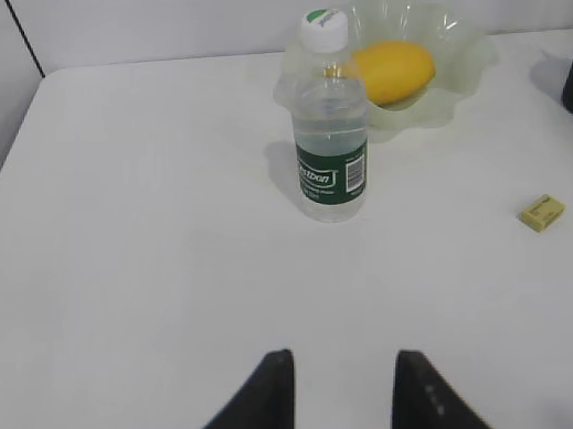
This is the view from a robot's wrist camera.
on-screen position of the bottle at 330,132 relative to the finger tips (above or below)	Above
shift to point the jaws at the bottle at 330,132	Left: 0.4 centimetres, up: 0.6 centimetres
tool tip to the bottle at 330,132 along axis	30.3 centimetres
